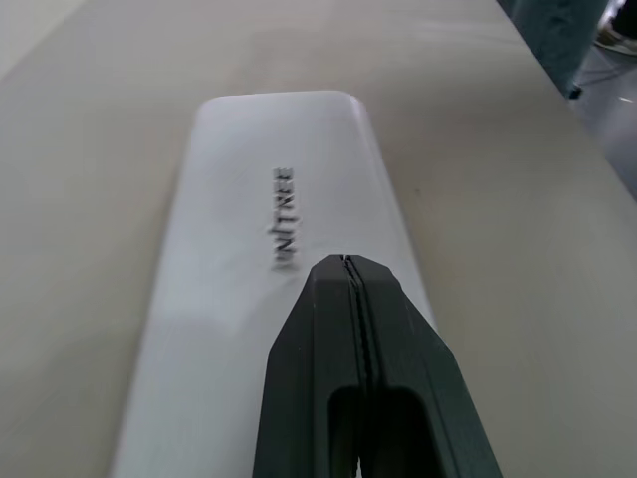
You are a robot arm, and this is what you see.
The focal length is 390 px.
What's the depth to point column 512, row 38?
around 32.0cm
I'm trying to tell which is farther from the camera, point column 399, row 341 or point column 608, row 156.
point column 608, row 156
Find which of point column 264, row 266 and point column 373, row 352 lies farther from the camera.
point column 264, row 266
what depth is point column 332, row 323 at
around 6.6cm
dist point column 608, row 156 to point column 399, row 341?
around 23.5cm
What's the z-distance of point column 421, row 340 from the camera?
around 6.4cm
